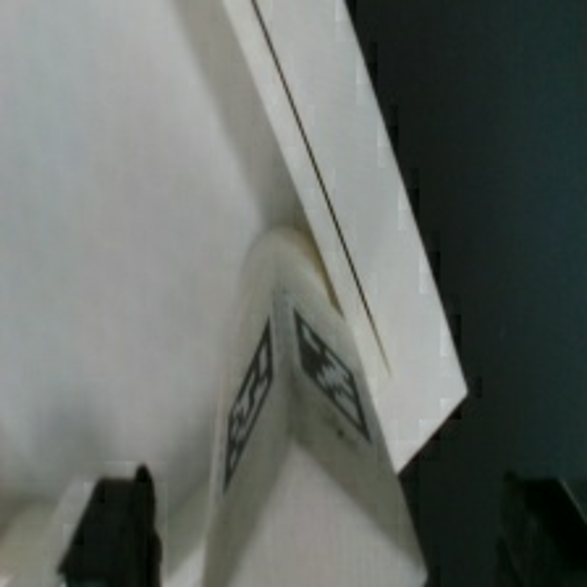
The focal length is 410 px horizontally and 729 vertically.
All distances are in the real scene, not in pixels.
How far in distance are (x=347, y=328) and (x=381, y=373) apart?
0.059ft

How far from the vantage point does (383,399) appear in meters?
0.143

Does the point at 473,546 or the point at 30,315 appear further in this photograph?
the point at 473,546

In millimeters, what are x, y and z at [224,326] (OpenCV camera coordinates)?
(-29, 8, 161)

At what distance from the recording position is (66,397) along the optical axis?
160mm

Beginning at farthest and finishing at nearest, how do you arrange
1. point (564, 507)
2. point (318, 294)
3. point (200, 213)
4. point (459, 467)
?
point (459, 467) > point (200, 213) > point (318, 294) > point (564, 507)

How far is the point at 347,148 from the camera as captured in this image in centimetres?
12.5

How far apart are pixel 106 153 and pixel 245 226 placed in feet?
0.163

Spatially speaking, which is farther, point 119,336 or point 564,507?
point 119,336

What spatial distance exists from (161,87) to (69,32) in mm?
30

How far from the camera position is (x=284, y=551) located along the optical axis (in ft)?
0.225

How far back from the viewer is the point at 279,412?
0.076 meters

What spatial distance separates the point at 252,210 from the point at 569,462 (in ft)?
0.525

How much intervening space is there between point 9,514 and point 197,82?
12.5 centimetres

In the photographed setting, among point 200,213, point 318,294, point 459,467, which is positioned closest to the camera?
point 318,294

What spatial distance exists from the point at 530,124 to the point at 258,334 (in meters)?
0.119

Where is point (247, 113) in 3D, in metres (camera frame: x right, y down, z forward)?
(-0.018, -0.035, 0.146)

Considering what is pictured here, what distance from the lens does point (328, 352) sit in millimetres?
106

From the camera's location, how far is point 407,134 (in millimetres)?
155

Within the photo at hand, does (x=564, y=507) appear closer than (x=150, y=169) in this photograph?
Yes

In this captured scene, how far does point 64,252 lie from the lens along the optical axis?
14.9 centimetres

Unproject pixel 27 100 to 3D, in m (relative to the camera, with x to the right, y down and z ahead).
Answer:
(-0.090, -0.035, 0.138)

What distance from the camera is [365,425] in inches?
3.75
